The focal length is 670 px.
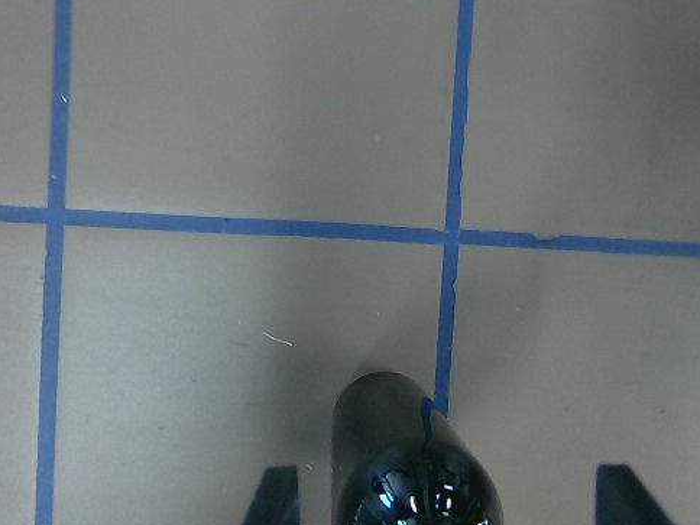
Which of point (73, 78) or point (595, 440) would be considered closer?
point (73, 78)

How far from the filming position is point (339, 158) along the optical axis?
1.376 ft

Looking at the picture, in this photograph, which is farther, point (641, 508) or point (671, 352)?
point (671, 352)

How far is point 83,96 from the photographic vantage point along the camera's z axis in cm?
41.0

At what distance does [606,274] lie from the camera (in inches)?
17.04

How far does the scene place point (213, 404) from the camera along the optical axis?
1.394ft

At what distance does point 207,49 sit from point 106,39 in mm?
59

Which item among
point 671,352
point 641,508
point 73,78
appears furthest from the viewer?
point 671,352

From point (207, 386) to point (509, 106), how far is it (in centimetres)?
26.1

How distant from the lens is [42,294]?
1.364ft

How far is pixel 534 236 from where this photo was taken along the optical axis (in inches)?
16.88

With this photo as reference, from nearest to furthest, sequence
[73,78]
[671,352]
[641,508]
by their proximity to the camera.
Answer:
1. [641,508]
2. [73,78]
3. [671,352]

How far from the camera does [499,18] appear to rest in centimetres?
41.9

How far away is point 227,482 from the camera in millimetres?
428

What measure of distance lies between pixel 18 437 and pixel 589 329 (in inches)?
14.35

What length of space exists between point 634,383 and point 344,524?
252 mm

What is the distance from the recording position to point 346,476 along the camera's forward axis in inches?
11.70

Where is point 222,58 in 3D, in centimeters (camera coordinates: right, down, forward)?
(-7.8, -12.4, 41.2)

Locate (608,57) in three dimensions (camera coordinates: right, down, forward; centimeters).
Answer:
(16.8, -13.4, 42.4)

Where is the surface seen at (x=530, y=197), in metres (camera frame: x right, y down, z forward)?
(0.117, -0.042, 0.427)

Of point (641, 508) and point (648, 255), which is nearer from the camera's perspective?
point (641, 508)

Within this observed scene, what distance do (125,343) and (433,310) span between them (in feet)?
0.629

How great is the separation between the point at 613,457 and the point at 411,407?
0.590 ft
